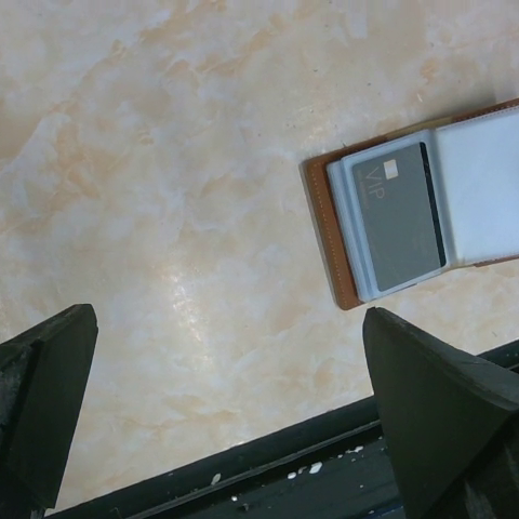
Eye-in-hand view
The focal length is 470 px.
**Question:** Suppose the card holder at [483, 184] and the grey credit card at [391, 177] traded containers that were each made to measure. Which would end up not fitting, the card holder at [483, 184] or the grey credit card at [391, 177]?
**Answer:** The card holder.

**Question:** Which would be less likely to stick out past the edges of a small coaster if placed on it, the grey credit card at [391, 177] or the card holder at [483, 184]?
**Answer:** The grey credit card.

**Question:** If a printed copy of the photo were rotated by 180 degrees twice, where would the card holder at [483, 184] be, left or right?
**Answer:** Right.

